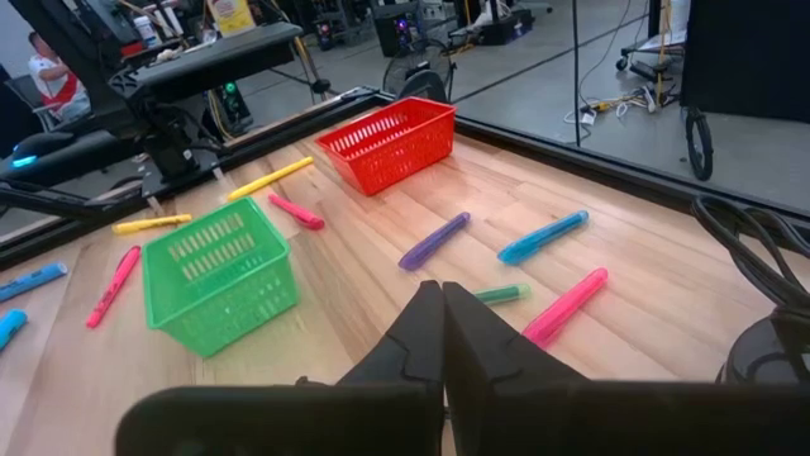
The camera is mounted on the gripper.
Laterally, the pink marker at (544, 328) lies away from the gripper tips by 8.1 centimeters to the right.
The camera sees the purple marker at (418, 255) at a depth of 35.7 centimeters.
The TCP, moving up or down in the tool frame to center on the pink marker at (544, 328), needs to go 9.4 centimeters down.
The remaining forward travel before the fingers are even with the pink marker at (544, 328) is 12.6 centimeters.
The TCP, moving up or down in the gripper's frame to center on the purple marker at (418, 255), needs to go 9.0 centimeters down.
